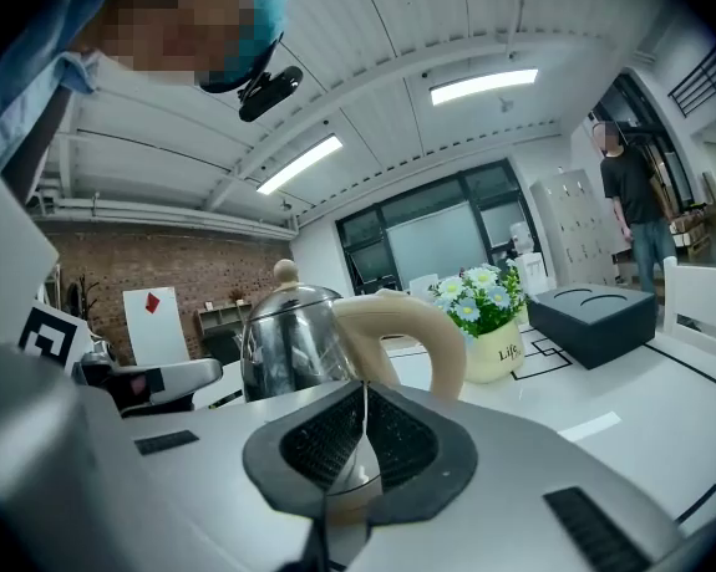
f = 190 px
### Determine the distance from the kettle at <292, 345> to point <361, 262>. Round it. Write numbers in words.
Twelve feet

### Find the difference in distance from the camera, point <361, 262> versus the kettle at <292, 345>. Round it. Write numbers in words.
Twelve feet

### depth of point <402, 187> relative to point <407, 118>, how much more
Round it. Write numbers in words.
Four feet

